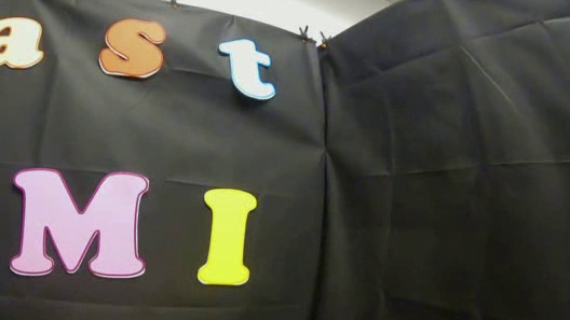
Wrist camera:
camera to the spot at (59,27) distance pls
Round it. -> It's roughly 88 centimetres from the lens.
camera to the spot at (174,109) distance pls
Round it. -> It's roughly 101 centimetres from the lens.
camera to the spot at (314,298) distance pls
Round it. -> It's roughly 111 centimetres from the lens.
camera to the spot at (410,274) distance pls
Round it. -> It's roughly 87 centimetres from the lens.
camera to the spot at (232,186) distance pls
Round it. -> It's roughly 104 centimetres from the lens.
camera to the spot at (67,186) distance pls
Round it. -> It's roughly 78 centimetres from the lens.
